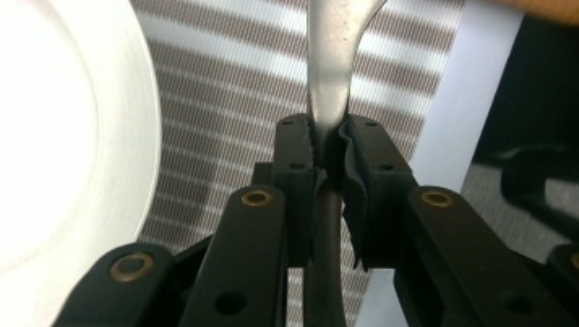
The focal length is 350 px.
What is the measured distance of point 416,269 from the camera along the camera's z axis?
74 mm

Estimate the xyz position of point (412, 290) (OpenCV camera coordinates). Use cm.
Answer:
(2.7, 2.7, 7.5)

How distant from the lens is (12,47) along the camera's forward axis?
0.564ft

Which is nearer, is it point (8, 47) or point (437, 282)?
point (437, 282)

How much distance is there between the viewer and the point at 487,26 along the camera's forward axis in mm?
171

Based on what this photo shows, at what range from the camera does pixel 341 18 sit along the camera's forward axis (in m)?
0.09

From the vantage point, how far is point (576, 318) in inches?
2.18

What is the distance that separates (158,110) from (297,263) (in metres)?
0.09

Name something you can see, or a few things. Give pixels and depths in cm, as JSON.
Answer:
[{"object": "blade", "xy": [339, 38], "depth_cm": 9.1}]

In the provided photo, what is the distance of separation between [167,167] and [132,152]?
34mm

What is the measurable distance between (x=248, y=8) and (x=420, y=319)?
15.6 cm

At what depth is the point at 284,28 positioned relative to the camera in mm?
174

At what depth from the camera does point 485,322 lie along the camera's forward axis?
0.150 ft

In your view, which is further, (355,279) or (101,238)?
(355,279)

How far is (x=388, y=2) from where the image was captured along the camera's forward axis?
170mm

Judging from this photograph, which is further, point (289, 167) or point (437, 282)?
point (289, 167)

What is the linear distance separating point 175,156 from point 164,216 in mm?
33

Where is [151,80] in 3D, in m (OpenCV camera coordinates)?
(-0.056, -0.034, 0.145)
